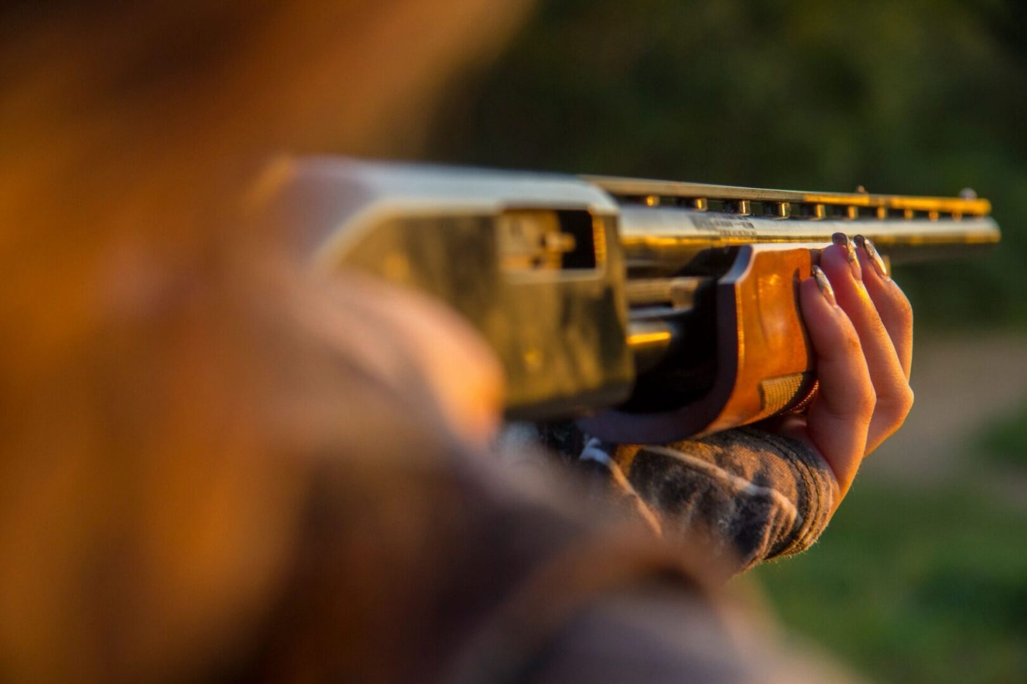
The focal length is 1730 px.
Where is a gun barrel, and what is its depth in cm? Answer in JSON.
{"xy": [787, 220], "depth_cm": 85.5}
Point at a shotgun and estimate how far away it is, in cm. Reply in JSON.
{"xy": [614, 276], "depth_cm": 66.7}
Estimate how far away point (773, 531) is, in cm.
79.8
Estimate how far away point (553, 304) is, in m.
0.632
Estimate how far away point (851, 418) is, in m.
0.859
